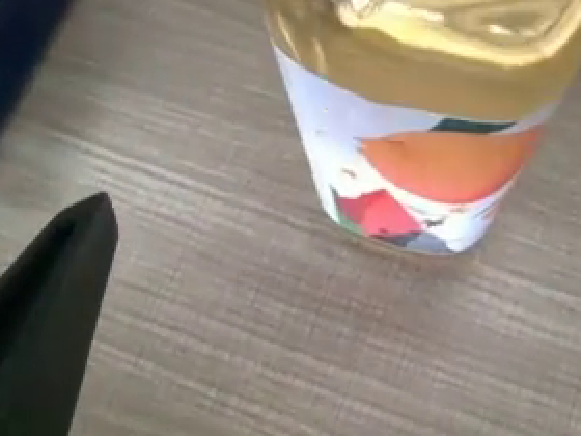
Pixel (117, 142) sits 27.2 cm from the camera.
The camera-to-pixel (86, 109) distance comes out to 27.8 cm.
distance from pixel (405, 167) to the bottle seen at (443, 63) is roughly 3.9 cm
